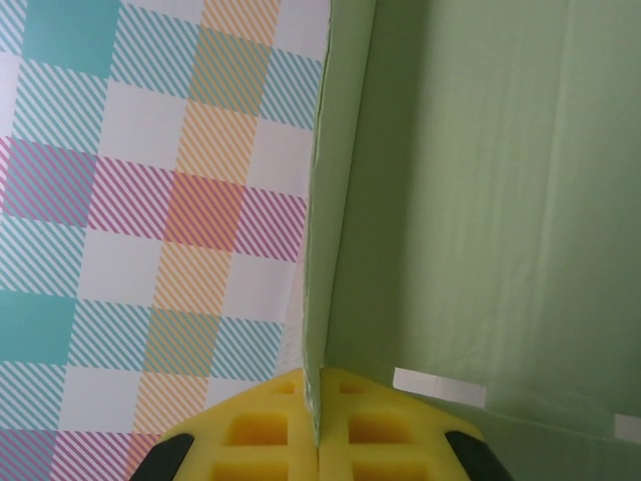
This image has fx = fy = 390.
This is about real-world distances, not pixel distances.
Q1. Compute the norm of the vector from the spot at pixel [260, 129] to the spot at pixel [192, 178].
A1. 0.105 metres

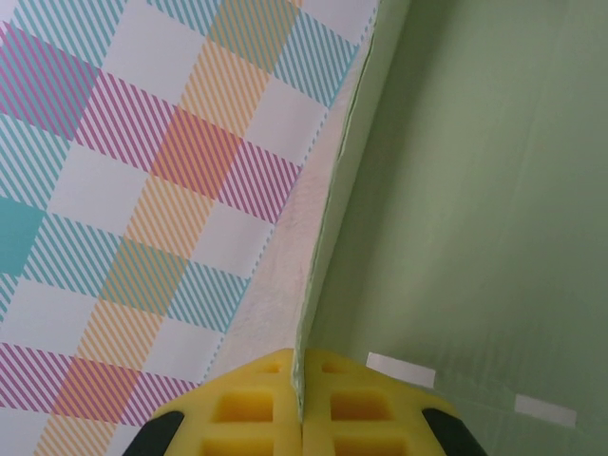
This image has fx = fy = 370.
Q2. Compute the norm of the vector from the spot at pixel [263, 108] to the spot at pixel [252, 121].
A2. 0.022 metres

